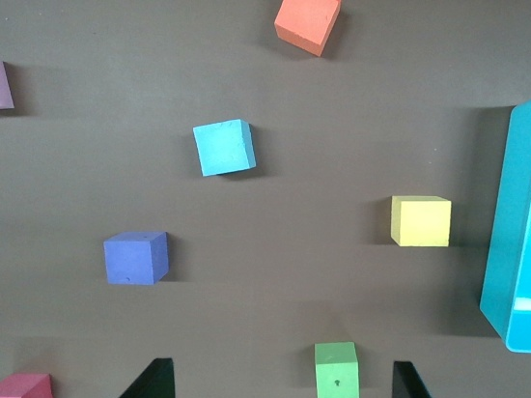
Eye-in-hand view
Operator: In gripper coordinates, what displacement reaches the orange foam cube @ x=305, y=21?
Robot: 0.7 centimetres to the right, 27.5 centimetres up, 30.6 centimetres forward.
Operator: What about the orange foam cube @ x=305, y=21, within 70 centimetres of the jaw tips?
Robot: Yes.
